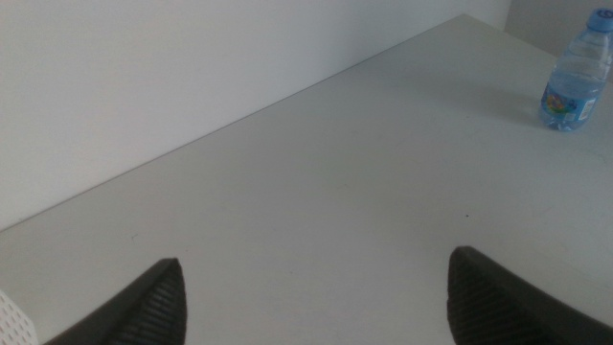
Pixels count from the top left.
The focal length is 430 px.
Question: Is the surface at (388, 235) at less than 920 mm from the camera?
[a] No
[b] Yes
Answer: b

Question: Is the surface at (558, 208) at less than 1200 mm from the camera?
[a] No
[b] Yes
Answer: b

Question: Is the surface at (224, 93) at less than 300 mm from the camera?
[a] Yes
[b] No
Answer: b

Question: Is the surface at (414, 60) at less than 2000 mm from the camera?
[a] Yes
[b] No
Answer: a

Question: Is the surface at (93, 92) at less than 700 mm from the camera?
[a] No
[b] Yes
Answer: b

